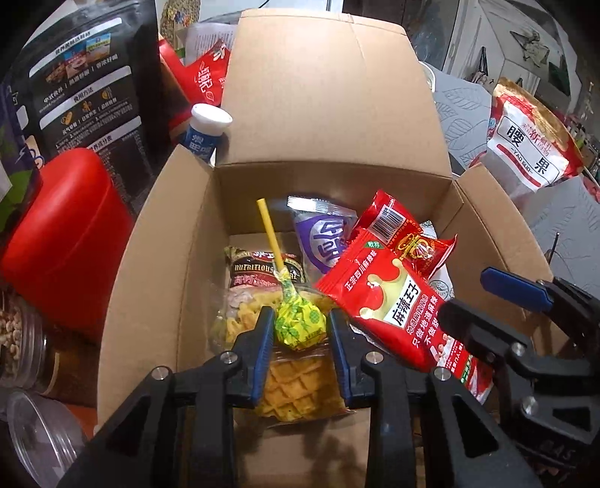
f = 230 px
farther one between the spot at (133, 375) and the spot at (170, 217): The spot at (170, 217).
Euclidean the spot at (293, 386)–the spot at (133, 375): 3.5 inches.
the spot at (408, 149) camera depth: 7.4 inches.
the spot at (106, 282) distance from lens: 3.9 inches.
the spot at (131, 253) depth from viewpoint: 3.3 inches.
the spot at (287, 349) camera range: 4.8 inches.
